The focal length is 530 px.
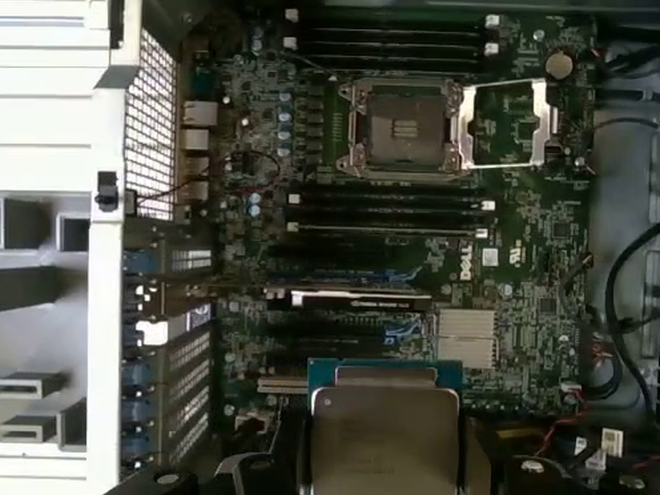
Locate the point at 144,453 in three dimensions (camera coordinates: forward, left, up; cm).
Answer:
(28.9, 10.3, -11.4)

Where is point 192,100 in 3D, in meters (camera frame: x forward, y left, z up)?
(0.388, 0.100, 0.107)

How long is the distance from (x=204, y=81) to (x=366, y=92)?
12.1cm

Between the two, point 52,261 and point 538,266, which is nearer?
point 538,266

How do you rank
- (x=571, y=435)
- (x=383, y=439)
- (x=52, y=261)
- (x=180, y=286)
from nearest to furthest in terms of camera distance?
(x=383, y=439) < (x=180, y=286) < (x=571, y=435) < (x=52, y=261)

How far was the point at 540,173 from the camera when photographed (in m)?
0.400

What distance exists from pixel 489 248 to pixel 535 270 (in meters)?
0.040

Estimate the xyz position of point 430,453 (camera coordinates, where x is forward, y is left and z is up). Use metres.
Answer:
(0.151, -0.029, -0.060)

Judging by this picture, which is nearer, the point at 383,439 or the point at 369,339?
the point at 383,439

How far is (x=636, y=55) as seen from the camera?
410mm

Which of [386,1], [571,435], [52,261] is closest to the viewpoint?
[571,435]

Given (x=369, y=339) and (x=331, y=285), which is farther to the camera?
(x=369, y=339)

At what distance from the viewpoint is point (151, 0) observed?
29.5 cm

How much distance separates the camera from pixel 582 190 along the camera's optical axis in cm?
40.0

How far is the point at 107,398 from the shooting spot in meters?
0.258

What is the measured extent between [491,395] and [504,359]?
0.098 feet

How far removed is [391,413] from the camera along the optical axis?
0.152m

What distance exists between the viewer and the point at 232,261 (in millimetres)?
409

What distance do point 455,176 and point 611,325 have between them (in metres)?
0.163

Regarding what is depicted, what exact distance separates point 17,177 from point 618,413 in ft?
1.708

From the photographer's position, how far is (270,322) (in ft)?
1.332

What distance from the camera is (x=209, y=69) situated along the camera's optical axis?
1.317 ft

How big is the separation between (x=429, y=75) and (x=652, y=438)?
318 mm
